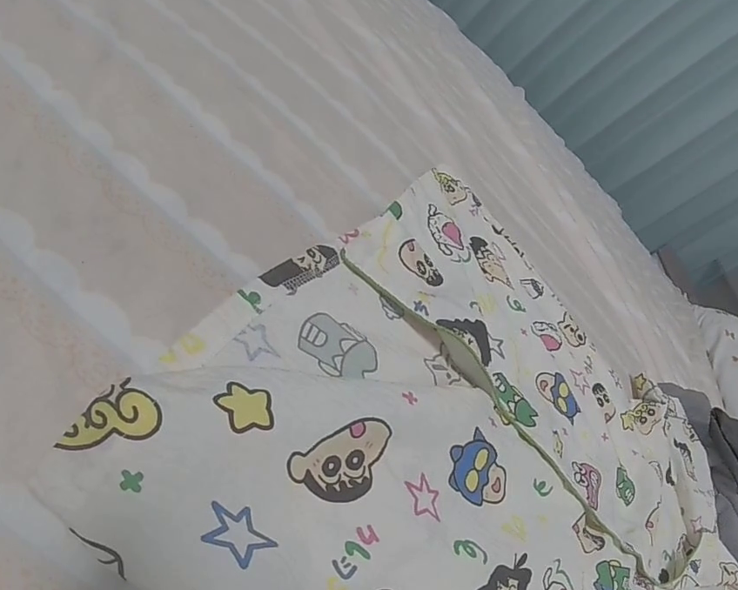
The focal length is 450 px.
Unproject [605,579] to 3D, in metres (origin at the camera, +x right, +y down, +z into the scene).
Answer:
(0.179, 0.209, 0.265)

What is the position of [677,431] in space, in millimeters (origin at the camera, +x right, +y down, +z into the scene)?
(422, 168, 511)

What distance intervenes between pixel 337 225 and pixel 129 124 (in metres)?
0.143

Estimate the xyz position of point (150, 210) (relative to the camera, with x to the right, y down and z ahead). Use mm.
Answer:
(-110, -46, 225)

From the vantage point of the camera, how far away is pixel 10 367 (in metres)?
0.140

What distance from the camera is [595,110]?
1403mm

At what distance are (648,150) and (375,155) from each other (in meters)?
1.445

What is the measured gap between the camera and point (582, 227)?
2.456ft

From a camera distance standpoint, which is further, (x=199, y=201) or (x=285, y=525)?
(x=199, y=201)

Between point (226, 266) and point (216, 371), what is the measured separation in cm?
6.9

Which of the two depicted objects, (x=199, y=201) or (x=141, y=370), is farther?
(x=199, y=201)

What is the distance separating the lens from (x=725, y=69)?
1169 millimetres

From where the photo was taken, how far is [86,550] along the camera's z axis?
0.385 ft

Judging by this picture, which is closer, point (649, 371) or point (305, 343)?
point (305, 343)

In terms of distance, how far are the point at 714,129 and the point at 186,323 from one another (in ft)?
5.770

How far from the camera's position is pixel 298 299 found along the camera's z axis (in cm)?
24.7

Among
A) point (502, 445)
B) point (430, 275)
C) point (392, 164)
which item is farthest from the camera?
point (392, 164)

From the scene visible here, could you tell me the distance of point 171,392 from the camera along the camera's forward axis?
0.541ft

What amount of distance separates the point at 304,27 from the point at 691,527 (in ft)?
2.390

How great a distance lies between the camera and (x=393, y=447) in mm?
211

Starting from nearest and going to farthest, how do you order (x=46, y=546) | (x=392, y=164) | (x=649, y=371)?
(x=46, y=546), (x=392, y=164), (x=649, y=371)

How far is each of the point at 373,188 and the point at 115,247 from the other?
217mm

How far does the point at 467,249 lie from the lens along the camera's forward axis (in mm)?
397
